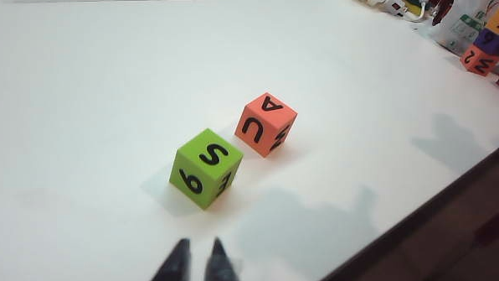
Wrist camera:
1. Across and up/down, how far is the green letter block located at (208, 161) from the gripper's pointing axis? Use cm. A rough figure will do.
2 cm to the left, 15 cm down.
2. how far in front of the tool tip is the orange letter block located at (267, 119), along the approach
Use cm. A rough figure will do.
32 cm.
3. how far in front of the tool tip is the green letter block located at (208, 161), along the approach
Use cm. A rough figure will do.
23 cm.
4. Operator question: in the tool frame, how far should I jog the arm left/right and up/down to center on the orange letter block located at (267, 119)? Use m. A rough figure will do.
0.04 m to the right, 0.16 m down.
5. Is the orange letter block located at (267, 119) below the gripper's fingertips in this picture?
No.
